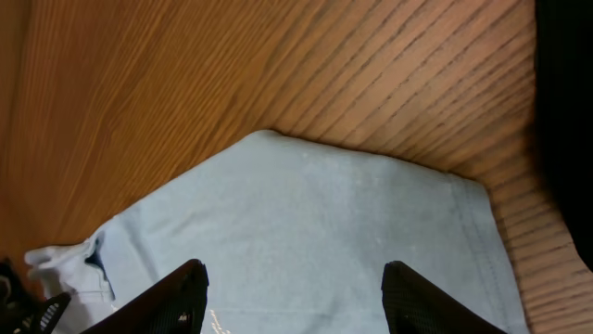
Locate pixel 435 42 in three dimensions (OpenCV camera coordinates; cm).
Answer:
(7.1, -6.2, 15.0)

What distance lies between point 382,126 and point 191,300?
5.31 inches

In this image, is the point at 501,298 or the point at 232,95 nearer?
the point at 501,298

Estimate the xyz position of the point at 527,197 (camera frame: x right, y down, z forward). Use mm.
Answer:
(116, 15, 147)

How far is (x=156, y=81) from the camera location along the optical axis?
0.848 ft

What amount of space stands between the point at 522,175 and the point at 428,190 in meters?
0.04

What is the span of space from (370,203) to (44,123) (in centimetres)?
41.9

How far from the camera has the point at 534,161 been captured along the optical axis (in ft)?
0.47

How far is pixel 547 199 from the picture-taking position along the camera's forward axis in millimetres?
143

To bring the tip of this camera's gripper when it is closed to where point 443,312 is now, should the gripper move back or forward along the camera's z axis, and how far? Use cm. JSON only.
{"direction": "back", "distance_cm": 3.4}

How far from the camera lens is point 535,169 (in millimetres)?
143

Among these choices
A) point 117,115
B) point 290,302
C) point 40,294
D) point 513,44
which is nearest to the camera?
point 513,44

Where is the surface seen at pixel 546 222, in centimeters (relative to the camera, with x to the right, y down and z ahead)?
(12.4, 2.8, 14.6)

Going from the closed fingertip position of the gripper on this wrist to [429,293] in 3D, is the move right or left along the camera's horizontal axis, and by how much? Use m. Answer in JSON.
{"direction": "right", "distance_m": 0.032}

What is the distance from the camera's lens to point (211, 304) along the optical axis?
0.30 metres

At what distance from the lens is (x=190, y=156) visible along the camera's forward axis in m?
0.26

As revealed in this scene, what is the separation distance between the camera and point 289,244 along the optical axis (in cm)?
22.9

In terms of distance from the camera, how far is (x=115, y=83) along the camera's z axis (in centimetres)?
28.8

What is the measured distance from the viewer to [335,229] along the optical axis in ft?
0.68

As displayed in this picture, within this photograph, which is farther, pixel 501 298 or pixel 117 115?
pixel 117 115

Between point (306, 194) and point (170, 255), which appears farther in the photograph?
point (170, 255)

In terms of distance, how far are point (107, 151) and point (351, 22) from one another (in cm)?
29.0

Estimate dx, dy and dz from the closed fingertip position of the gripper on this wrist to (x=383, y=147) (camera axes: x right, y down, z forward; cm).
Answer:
(5.3, -4.5, 8.3)

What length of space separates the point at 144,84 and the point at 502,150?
274mm

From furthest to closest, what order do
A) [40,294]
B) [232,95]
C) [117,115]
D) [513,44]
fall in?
[40,294], [117,115], [232,95], [513,44]

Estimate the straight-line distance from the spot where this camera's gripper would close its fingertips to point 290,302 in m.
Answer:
0.17

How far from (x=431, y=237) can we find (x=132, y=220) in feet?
1.00
